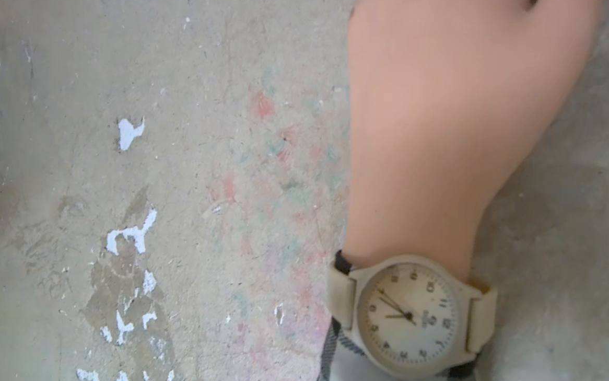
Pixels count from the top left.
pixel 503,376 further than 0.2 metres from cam No
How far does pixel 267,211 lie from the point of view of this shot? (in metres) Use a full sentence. The camera sees pixel 267,211 at a depth of 0.199 metres.
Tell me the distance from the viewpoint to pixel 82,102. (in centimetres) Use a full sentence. Pixel 82,102 appears at a camera distance of 31.9 centimetres.
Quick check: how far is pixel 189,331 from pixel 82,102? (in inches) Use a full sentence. The 3D distance between pixel 189,331 and pixel 82,102 comes to 7.6 inches.
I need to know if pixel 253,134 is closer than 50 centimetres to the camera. Yes
